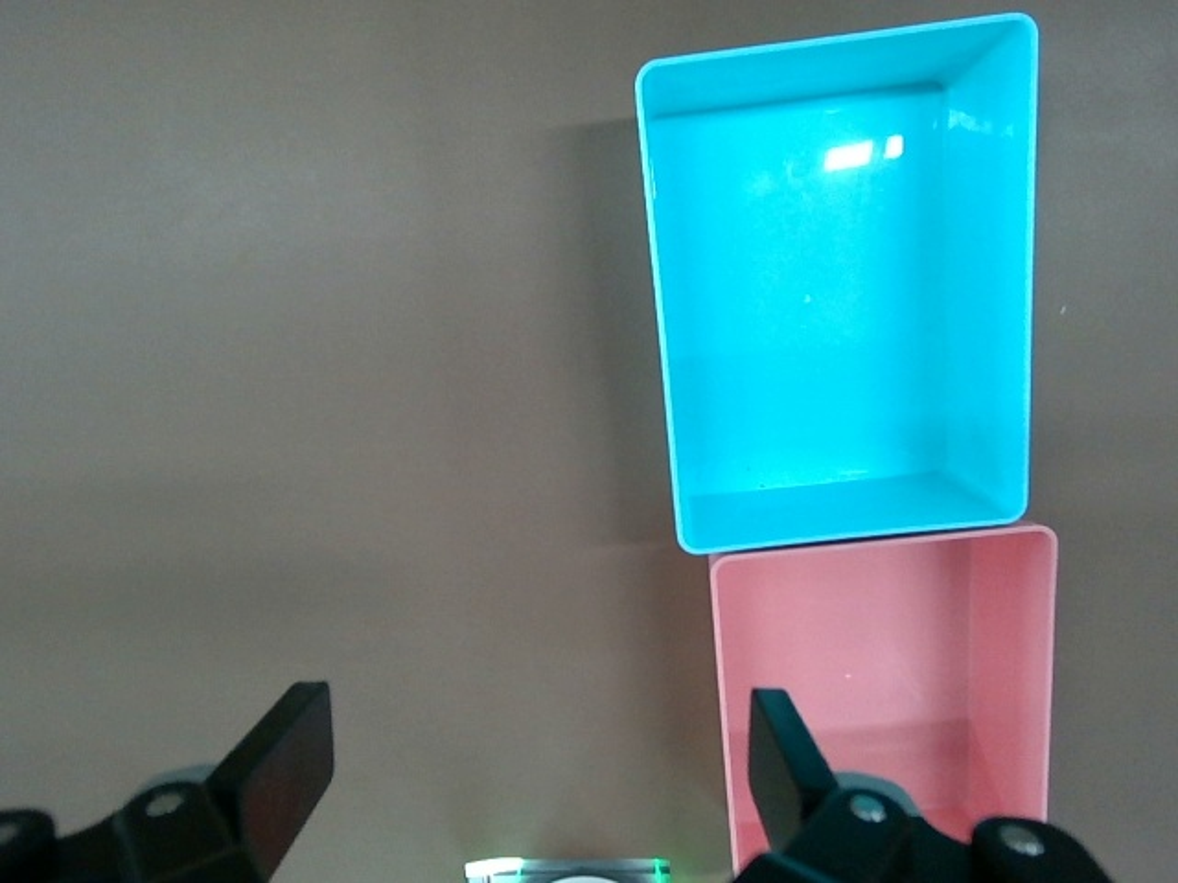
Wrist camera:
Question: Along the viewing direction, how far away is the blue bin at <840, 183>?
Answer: About 0.532 m

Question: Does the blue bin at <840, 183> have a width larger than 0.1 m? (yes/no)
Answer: Yes

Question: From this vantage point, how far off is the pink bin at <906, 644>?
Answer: About 0.607 m

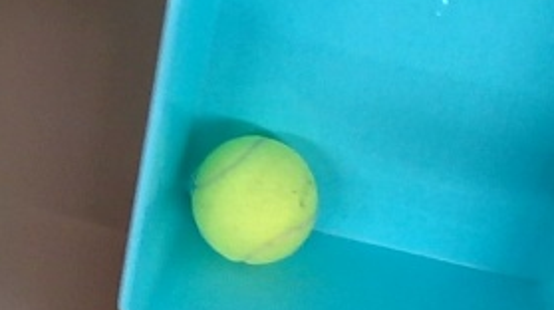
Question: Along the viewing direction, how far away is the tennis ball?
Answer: About 0.371 m

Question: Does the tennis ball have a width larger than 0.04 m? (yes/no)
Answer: Yes

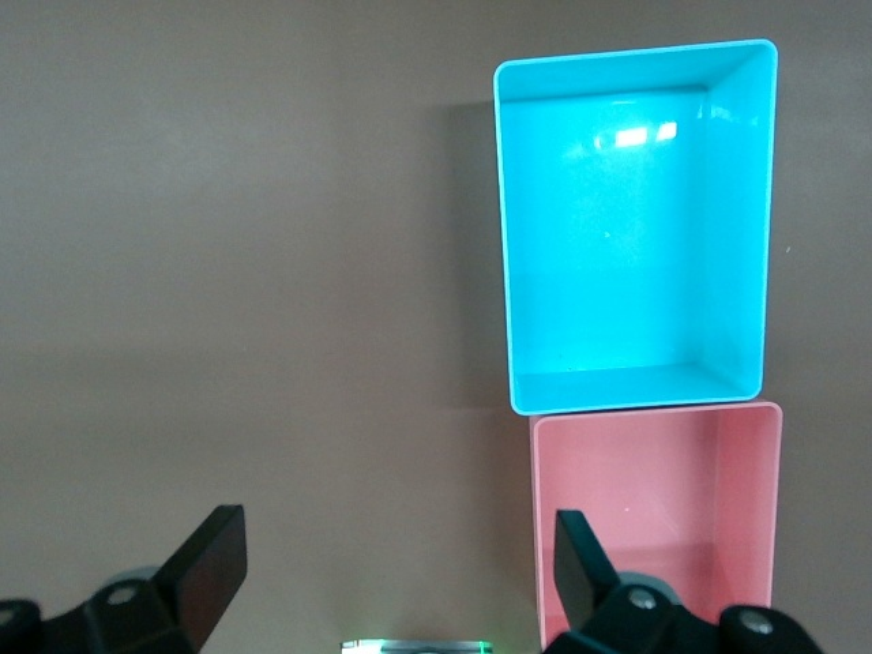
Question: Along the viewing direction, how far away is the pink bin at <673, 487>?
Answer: About 0.620 m

